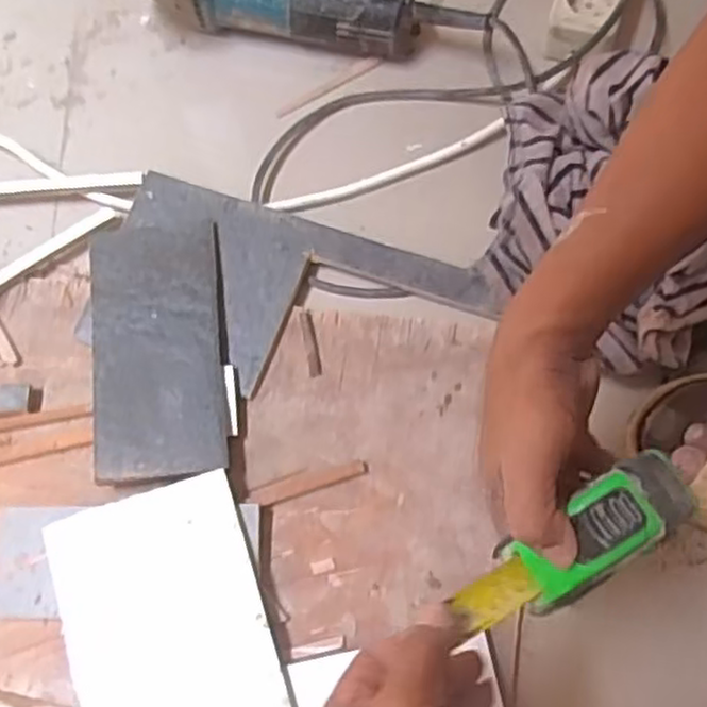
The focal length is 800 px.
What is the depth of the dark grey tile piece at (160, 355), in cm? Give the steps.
Edge pixels: (156, 226), (161, 481)
Actual span ≈ 18.9 cm
Apparent span = √((161 − 156)² + (481 − 226)²) = 255 px
Distance = focal length × actual span ÷ apparent span = 800 × 18.9 ÷ 255 = 59.3 cm
